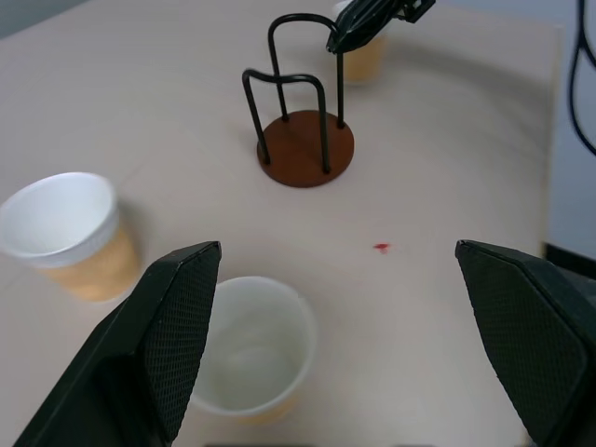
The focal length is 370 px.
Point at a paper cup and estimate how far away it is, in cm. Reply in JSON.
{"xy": [60, 227], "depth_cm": 27.9}
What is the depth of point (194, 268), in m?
0.08
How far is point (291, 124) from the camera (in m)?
0.42
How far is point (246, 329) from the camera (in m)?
0.28
